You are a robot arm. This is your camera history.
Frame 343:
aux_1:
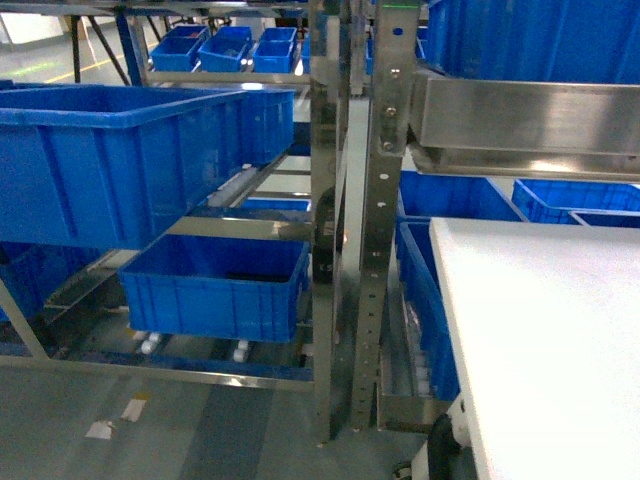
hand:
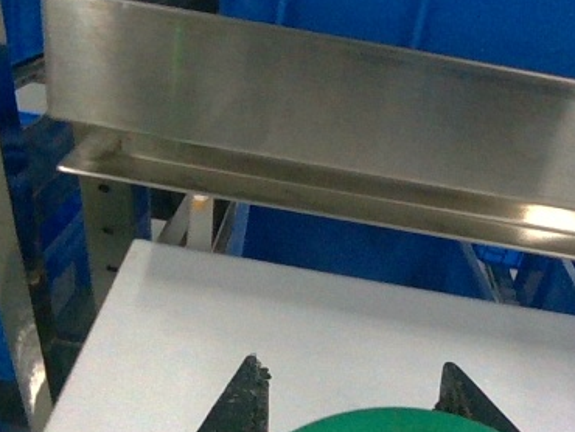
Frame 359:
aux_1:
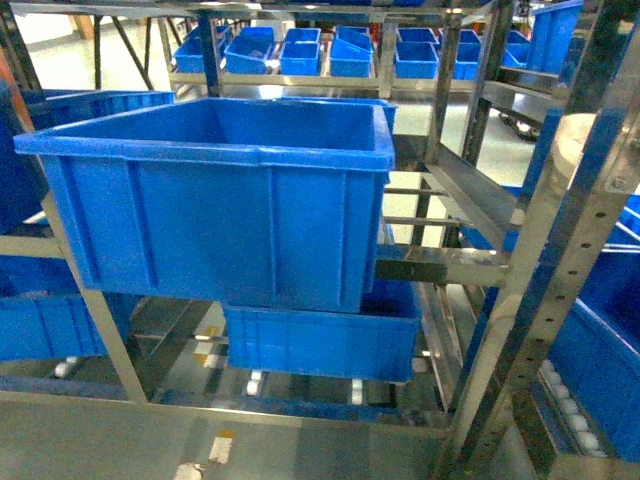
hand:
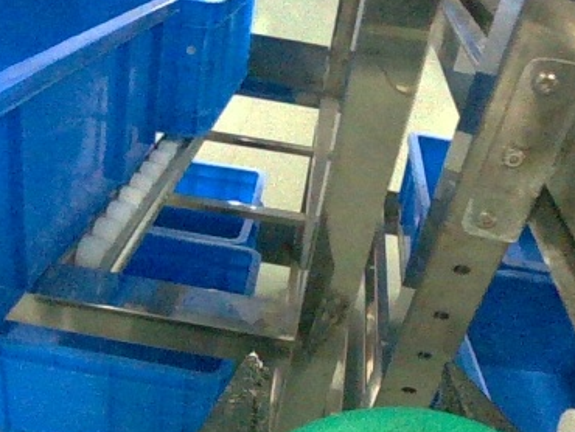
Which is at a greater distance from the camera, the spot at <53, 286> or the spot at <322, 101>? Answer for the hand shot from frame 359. The spot at <322, 101>
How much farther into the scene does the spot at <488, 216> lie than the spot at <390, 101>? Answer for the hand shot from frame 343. 5.3 cm
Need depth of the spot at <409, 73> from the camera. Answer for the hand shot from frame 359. 34.1 cm
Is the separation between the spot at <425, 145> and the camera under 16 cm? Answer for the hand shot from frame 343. No
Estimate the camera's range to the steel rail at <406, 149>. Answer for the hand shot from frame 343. 32.5 cm
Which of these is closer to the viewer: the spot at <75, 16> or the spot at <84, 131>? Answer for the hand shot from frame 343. The spot at <75, 16>
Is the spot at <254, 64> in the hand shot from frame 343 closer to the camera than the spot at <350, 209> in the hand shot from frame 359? Yes
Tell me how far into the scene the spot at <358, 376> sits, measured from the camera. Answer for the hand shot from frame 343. 37.5 cm
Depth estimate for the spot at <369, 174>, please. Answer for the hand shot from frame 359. 38.0 cm
